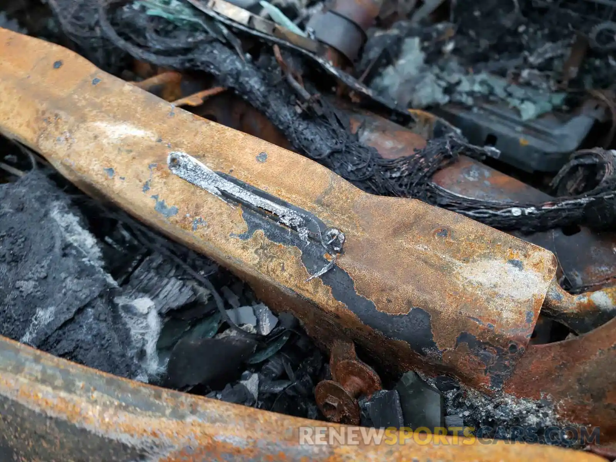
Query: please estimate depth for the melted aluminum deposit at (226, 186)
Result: About 31.1 centimetres
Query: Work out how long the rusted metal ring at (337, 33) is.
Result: About 4.6 centimetres
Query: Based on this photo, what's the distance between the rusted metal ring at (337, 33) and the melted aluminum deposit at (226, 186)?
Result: About 21.8 centimetres
